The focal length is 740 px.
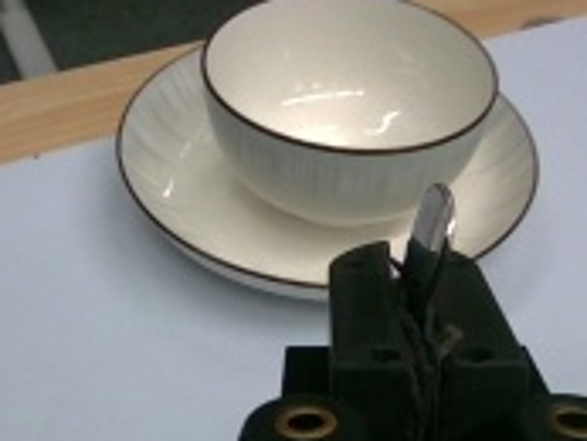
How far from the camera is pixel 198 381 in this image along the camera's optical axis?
10.47 inches

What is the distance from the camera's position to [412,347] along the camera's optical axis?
8.8 cm

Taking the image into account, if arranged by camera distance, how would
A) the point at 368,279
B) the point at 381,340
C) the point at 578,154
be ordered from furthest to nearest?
the point at 578,154, the point at 368,279, the point at 381,340

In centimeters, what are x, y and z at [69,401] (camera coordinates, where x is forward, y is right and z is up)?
(25.8, -7.8, -6.4)

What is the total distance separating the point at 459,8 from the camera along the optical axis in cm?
53.0

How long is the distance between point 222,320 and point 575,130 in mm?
223

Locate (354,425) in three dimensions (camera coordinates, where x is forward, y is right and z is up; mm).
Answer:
(72, 6, -20)

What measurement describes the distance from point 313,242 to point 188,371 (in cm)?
7.7

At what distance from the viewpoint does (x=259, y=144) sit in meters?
0.262

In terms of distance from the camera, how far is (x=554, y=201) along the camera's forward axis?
34.8 cm

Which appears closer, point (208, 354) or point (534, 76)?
point (208, 354)

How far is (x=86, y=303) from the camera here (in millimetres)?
291

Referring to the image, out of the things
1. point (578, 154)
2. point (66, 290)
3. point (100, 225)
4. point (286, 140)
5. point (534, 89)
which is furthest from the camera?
point (534, 89)

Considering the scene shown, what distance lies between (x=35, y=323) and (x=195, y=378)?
2.62 inches

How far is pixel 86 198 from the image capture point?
0.335 metres

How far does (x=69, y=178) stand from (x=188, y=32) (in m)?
1.372

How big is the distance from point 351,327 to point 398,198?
185 millimetres

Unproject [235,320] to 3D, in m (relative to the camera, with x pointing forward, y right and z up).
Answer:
(0.288, -0.022, -0.039)

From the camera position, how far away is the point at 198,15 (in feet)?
5.597

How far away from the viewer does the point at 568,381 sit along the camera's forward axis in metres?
0.271

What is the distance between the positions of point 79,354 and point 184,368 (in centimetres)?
4.0

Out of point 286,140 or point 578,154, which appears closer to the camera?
point 286,140

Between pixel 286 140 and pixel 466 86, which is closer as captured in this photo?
pixel 286 140
